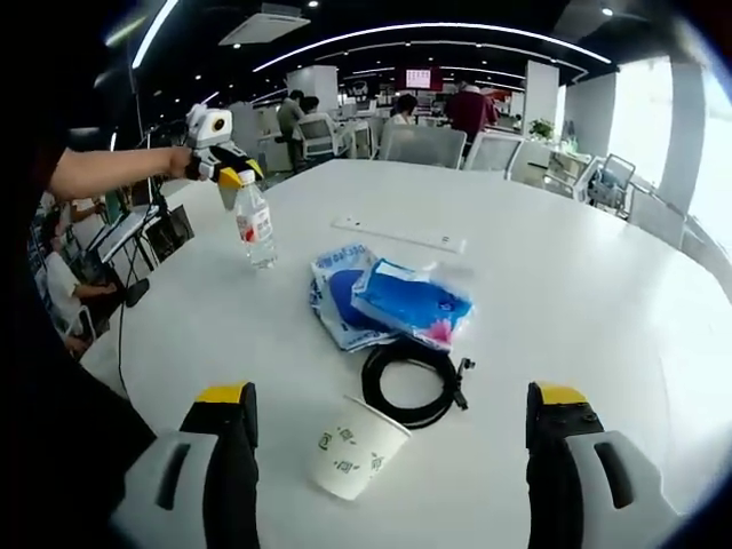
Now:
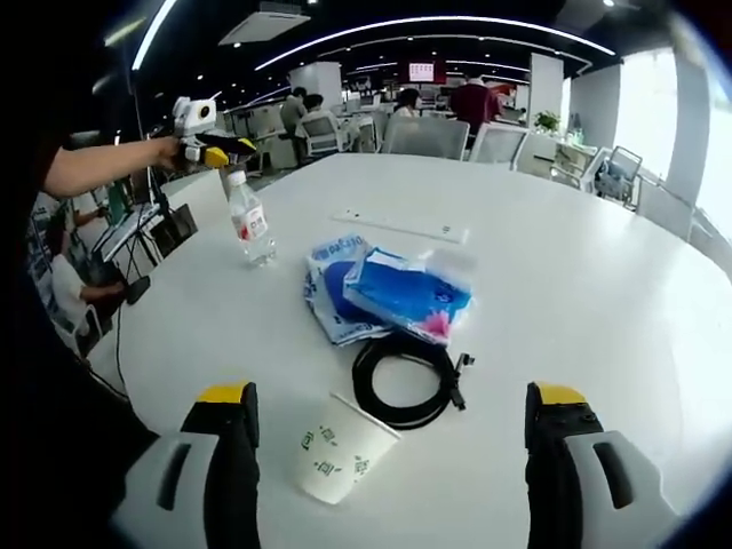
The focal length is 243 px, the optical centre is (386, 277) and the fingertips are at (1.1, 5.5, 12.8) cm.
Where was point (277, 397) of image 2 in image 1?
[287, 401]
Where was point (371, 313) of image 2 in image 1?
[378, 321]
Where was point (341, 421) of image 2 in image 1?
[358, 421]
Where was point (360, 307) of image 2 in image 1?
[368, 315]
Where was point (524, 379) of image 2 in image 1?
[522, 381]
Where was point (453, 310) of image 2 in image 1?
[455, 318]
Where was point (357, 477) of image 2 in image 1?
[373, 473]
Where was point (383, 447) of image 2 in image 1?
[396, 445]
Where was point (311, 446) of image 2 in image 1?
[329, 446]
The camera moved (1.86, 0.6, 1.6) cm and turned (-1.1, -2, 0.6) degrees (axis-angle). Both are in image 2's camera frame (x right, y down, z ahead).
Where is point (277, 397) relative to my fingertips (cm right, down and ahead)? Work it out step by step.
Same point in image 1: (287, 401)
Lens distortion: too large to triangulate
Depth by eye ≈ 23.4 cm
Right of the camera ≈ -12.7 cm
Down from the camera ≈ 13.9 cm
Offset = (right, down, depth) − fingertips = (-12.7, 13.9, 23.4) − (1.1, 5.5, 12.8) = (-13.8, 8.4, 10.6) cm
Between the fingers? no
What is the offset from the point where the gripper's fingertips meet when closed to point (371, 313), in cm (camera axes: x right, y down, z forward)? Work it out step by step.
Same point in image 1: (378, 321)
Lens distortion: small
With the camera's turn undone = (378, 321) rotated by (1.1, 2, -0.6) degrees = (387, 316)
Disparity in x = 387 − 371 = 16 px
Pixels from centre = 387 − 386 = 1 px
Depth = (focal length × move right − pixels from centre × move ahead) / disparity = (243 × 1.86 − 1 × 1.6) / 16 = (451.98 − 1.6) / 16 = 450.38 / 16 = 28.1 cm
Right of the camera ≈ -1.8 cm
Down from the camera ≈ 4.3 cm
Offset = (right, down, depth) − fingertips = (-1.8, 4.3, 28.1) − (1.1, 5.5, 12.8) = (-2.9, -1.2, 15.3) cm
Between the fingers? no
